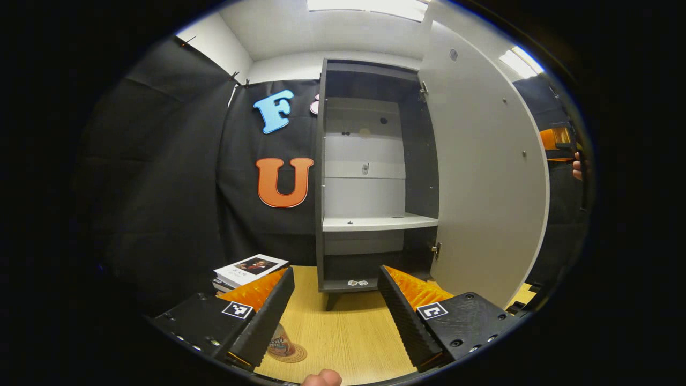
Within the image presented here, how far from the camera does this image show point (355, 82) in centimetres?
51.6

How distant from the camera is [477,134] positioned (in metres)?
0.267

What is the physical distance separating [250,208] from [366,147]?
66.7 centimetres

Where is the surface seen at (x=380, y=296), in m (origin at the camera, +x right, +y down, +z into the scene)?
(0.141, 0.429, 0.517)

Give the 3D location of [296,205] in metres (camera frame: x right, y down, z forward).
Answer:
(-0.228, 0.066, 0.828)

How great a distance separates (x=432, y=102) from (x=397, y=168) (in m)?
0.359

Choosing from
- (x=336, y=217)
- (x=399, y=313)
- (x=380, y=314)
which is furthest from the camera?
(x=336, y=217)

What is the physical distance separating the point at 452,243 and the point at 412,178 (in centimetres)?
34.2

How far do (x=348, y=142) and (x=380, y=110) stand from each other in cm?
24.5

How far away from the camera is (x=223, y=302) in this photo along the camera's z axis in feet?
0.209

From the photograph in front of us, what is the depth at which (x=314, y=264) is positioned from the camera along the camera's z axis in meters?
0.803

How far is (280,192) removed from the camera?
0.832 meters

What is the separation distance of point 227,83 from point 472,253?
1.478 m

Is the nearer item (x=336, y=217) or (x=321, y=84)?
(x=321, y=84)

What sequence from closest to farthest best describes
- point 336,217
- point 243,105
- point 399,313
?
point 399,313, point 336,217, point 243,105

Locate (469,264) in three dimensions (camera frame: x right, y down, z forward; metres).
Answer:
(0.299, 0.188, 0.285)

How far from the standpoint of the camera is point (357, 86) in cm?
55.3

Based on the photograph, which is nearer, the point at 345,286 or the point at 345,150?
the point at 345,286

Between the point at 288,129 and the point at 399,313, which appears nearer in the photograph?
the point at 399,313

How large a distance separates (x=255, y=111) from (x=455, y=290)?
136.5cm

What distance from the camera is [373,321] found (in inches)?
14.53

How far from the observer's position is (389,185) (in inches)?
27.53

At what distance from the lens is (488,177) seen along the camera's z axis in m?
0.255
